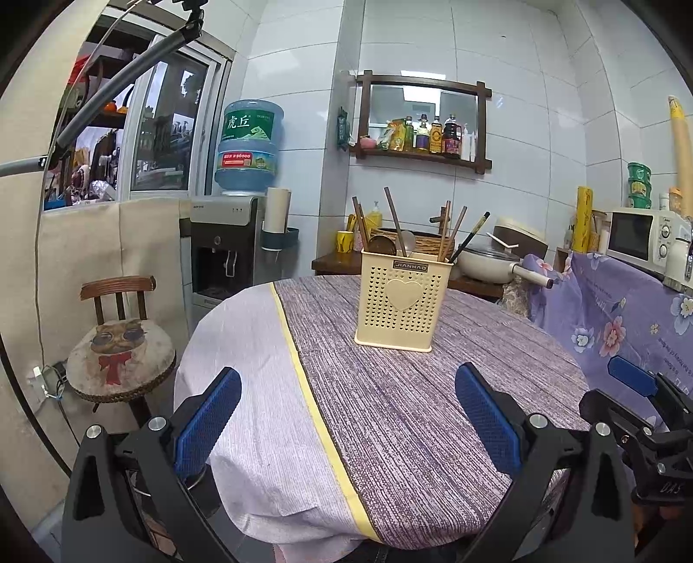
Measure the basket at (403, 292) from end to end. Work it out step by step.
Actual size ~ 12.8 cm
Opposite edges: (360, 295), (440, 305)
Apparent size = sqrt((440 - 360)**2 + (305 - 295)**2) = 81 px
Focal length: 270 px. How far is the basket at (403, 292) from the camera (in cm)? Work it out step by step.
Depth = focal length * actual size / apparent size = 270 * 12.8 / 81 = 42.7 cm
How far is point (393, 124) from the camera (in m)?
1.19
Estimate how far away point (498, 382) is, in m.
0.34
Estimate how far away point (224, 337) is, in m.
0.40
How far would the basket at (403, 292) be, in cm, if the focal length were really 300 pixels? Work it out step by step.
Depth = focal length * actual size / apparent size = 300 * 12.8 / 81 = 47.4 cm
